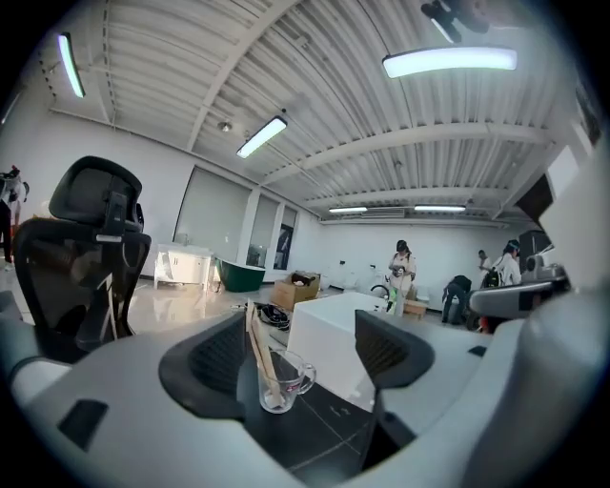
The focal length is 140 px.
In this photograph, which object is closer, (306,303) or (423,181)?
(306,303)

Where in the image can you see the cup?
(279, 383)

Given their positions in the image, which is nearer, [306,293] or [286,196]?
[306,293]

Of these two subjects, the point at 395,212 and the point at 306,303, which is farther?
the point at 395,212

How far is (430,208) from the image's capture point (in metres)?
2.65

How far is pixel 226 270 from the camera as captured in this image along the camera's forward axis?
2.65m

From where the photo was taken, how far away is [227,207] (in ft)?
10.42

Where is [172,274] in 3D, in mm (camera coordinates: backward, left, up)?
(-1971, 2317, -541)

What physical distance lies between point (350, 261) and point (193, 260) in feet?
14.49

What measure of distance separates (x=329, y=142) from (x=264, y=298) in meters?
3.18

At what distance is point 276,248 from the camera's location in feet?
15.07

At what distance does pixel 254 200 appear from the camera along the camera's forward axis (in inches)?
145.38

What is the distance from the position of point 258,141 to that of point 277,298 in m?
2.71

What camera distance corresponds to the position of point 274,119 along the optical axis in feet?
4.62

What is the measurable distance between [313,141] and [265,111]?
35.09 inches

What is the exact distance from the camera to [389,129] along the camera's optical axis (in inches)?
59.68

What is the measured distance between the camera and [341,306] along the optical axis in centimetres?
146.1

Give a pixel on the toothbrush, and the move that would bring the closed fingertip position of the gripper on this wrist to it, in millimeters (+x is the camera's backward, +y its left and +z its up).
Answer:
[258, 351], offset (-60, 73, -99)

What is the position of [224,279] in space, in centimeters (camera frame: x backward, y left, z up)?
(-269.3, 166.2, -75.4)
